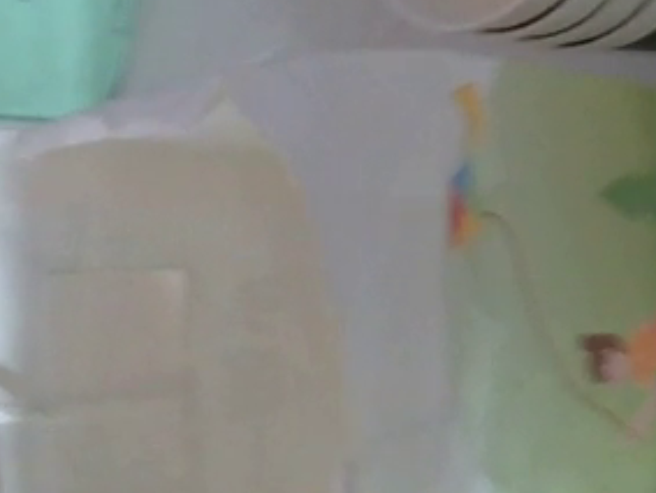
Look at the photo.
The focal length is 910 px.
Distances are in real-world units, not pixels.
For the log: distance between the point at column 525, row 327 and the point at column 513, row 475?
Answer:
1.1 inches.
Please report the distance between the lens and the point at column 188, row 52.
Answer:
27.2 inches.
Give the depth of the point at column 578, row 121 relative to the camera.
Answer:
7.5 inches.
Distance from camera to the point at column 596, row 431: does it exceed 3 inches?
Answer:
Yes.
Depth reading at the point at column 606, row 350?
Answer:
7.5 inches.
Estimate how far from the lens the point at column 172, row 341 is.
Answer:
10.2 inches.
